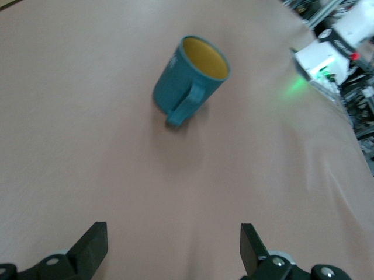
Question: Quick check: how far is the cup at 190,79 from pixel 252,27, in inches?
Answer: Somewhere around 24.2 in.

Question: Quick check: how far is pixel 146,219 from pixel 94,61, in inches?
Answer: Somewhere around 9.2 in.

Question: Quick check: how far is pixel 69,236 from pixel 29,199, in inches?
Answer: Somewhere around 1.9 in.

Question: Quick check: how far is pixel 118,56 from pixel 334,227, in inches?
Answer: Somewhere around 19.2 in.

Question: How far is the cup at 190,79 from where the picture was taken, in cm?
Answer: About 28.3 cm from the camera.

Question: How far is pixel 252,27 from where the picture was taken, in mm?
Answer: I'd estimate 767 mm.

